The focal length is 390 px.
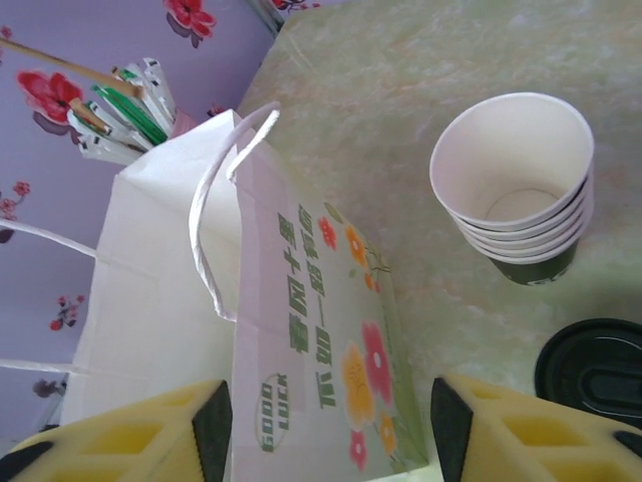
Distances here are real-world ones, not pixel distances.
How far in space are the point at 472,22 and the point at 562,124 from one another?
373mm

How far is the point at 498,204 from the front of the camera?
321mm

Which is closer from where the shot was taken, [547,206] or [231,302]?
[547,206]

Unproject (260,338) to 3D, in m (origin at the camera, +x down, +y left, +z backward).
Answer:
(0.045, 0.029, -0.181)

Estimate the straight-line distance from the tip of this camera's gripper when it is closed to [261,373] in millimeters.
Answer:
89

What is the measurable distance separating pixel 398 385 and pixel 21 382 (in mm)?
652

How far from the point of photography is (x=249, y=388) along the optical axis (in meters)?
0.164

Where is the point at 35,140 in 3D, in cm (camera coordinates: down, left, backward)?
(-15.1, 43.0, -57.6)

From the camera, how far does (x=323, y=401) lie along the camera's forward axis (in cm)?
21.4

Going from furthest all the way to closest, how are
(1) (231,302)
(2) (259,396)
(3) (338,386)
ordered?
1. (1) (231,302)
2. (3) (338,386)
3. (2) (259,396)

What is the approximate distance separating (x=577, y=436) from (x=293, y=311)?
6.42 inches

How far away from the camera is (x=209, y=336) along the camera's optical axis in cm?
31.1

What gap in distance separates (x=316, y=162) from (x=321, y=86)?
0.148 metres

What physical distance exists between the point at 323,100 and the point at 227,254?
0.357 m

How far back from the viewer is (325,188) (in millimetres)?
540

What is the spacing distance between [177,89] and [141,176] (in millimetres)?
507

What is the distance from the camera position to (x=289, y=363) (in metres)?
0.196

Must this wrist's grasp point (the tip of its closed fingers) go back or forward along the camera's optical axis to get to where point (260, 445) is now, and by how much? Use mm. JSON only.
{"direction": "forward", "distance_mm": 66}

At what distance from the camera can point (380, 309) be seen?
36.2 centimetres

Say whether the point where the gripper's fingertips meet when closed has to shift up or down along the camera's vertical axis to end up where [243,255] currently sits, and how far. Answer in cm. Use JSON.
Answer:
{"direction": "up", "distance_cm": 3.0}

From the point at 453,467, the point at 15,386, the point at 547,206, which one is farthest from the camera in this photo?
the point at 15,386

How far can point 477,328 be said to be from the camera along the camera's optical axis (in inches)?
14.45

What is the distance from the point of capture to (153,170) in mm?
283

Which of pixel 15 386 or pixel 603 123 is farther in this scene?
pixel 15 386

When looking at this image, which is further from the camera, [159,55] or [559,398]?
[159,55]

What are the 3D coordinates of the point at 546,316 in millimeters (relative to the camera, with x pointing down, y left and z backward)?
(66, -196, -341)

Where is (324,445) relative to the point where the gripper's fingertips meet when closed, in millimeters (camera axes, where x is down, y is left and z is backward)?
(69, 1, -108)
